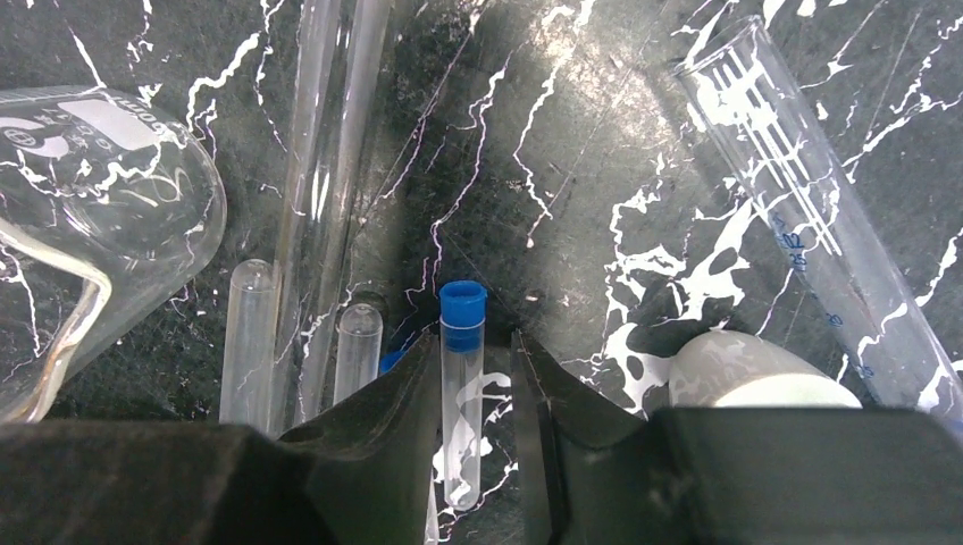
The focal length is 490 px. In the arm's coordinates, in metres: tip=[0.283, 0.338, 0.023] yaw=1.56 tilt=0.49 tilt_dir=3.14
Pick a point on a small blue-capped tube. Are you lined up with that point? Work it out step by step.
Small blue-capped tube: pixel (462, 294)
Going straight down, the gripper lands at: (456, 335)
Gap right in the image ≈ 0.002 m
Gap up in the image ≈ 0.014 m
Image right, in the arm's axes = (cos(yaw), sin(yaw)) = (cos(1.56), sin(1.56)) = (0.011, 1.000)
Image up, in the arm's axes = (-sin(yaw), cos(yaw)) = (-1.000, 0.011)
Move = gap right × image right + gap up × image up = 0.002 × (0.011, 1.000) + 0.014 × (-1.000, 0.011) = (-0.014, 0.002) m
Goal = tip + move = (0.283, 0.338) + (-0.014, 0.002) = (0.269, 0.340) m
Distance to move = √((-0.014)² + 0.002²) = 0.014 m
Lined up (within 0.02 m)? 0.014 < 0.02, so yes
